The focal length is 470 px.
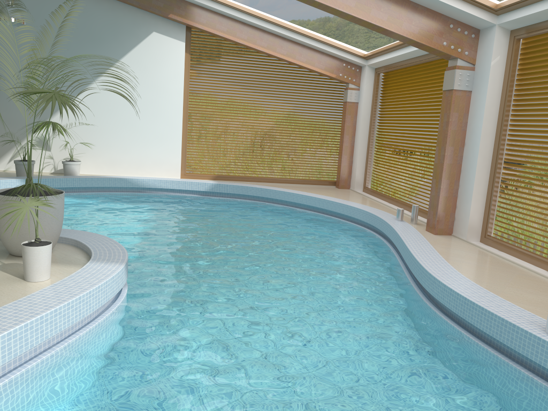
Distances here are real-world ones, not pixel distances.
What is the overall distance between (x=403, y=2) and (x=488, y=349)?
4.81 meters

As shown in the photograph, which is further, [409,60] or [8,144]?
[8,144]

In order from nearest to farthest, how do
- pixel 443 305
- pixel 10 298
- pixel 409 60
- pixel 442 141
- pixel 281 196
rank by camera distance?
pixel 10 298 < pixel 443 305 < pixel 442 141 < pixel 409 60 < pixel 281 196

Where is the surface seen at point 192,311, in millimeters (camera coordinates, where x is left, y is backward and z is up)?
(756, -4427, -986)

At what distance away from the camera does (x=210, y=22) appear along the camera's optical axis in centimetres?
1094

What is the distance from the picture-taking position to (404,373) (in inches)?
139

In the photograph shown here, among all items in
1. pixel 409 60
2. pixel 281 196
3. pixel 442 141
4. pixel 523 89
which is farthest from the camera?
pixel 281 196

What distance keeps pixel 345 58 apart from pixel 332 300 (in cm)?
797

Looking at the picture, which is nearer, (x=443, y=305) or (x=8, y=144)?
(x=443, y=305)

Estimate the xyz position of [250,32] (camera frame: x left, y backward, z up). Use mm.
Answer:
(546, -11127, 4046)

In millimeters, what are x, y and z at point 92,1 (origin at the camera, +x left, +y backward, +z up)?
(4118, -10758, 4628)

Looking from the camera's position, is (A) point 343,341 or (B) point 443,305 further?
(B) point 443,305

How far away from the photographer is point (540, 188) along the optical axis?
13417 mm

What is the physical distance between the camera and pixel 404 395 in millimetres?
3253

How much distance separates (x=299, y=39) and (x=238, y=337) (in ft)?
28.5

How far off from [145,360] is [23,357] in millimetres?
837

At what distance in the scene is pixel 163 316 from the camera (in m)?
4.26

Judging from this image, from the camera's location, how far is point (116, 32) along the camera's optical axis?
11.0m

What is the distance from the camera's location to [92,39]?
10.9 meters

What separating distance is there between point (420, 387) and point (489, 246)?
13.3 feet

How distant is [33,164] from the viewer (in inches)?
404

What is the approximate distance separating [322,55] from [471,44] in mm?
5078

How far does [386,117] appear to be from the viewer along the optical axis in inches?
446
